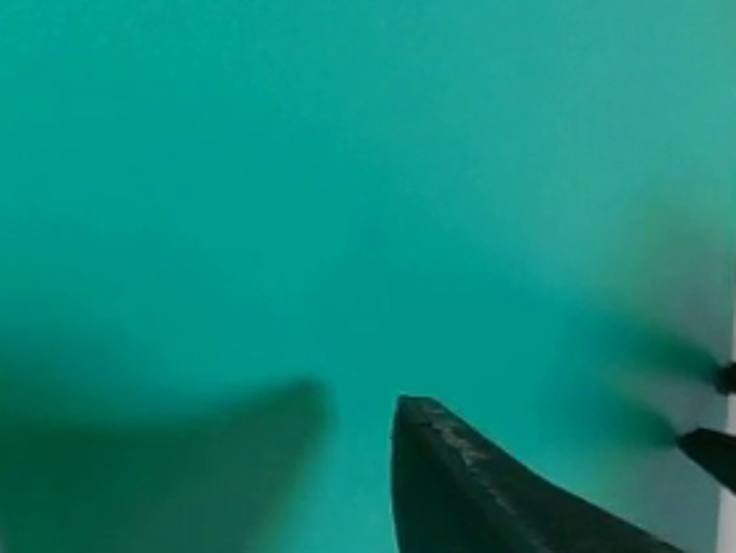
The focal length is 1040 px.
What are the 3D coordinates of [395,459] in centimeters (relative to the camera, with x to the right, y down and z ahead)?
(0.4, 2.6, 15.1)

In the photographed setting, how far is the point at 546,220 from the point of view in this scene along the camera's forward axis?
222mm

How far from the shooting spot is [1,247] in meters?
0.115

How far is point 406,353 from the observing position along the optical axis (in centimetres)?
18.9

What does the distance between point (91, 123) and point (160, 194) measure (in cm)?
1.5

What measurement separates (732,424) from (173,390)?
0.250 metres

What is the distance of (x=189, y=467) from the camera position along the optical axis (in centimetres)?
14.9

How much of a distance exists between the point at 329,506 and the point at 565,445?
0.090 m

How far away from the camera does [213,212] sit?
0.143m

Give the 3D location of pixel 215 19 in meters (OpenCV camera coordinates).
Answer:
(-0.020, -0.033, 0.135)

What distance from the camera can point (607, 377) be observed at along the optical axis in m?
0.263

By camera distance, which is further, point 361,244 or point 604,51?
point 604,51

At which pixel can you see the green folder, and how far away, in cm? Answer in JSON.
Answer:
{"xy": [303, 136], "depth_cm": 15.4}

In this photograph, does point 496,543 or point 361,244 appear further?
point 361,244

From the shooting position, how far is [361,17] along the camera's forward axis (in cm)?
15.9

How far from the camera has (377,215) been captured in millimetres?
173

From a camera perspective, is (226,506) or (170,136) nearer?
(170,136)
